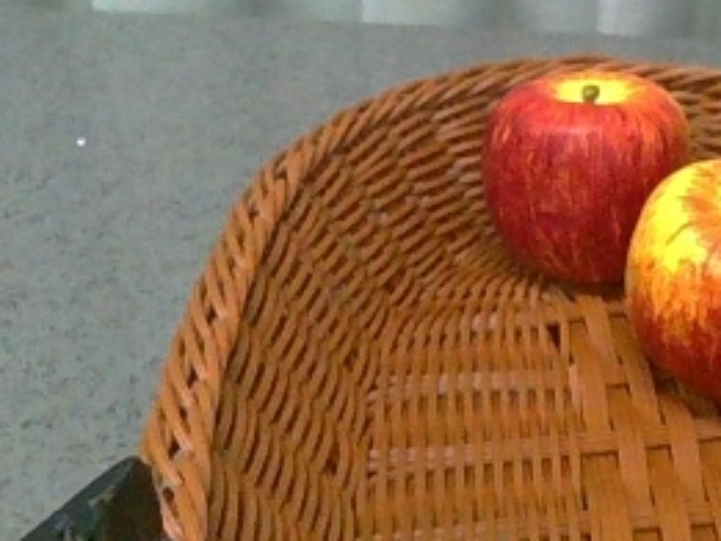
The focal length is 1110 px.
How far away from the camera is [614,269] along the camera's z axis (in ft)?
1.155

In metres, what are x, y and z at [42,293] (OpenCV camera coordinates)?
(-0.113, 0.008, 0.416)

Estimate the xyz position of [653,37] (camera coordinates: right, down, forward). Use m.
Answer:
(0.178, -0.142, 0.652)

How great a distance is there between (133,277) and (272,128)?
136 mm

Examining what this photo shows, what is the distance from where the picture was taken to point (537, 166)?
0.342m

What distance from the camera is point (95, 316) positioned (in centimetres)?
40.2

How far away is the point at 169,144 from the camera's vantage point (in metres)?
0.519

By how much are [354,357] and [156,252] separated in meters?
0.126

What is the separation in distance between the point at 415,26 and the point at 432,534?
1.396 ft

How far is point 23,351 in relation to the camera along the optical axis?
0.386m

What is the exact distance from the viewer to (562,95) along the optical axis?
357 millimetres

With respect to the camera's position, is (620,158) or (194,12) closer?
(620,158)

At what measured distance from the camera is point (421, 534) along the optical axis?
0.287 metres

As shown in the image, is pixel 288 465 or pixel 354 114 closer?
pixel 288 465

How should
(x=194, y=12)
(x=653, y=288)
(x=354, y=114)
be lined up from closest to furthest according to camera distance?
(x=653, y=288), (x=354, y=114), (x=194, y=12)

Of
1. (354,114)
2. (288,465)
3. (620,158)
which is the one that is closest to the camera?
(288,465)

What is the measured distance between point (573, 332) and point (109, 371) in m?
0.152

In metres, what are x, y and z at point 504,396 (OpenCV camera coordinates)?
(0.044, 0.038, 0.331)

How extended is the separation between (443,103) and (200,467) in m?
0.206

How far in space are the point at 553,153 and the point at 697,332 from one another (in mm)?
77

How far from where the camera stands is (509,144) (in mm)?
350

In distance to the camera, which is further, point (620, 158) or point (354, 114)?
point (354, 114)

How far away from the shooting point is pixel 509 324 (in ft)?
1.186
